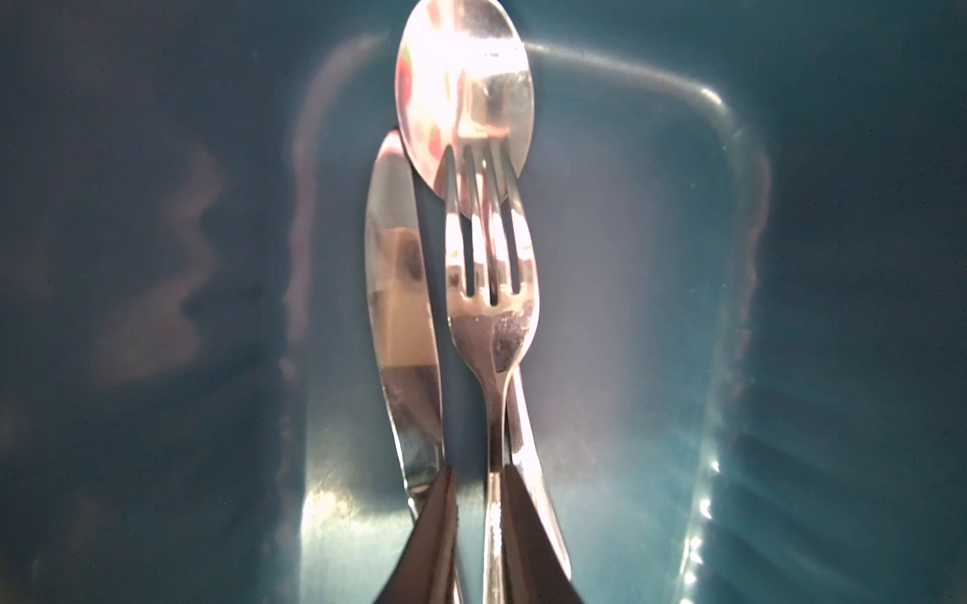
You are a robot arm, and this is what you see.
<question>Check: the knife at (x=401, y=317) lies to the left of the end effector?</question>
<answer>yes</answer>
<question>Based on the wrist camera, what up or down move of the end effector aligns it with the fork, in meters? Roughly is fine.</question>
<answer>up 0.04 meters</answer>
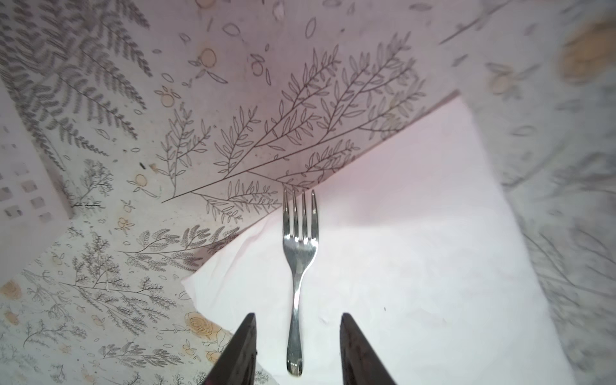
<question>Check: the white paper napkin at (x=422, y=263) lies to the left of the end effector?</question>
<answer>no</answer>
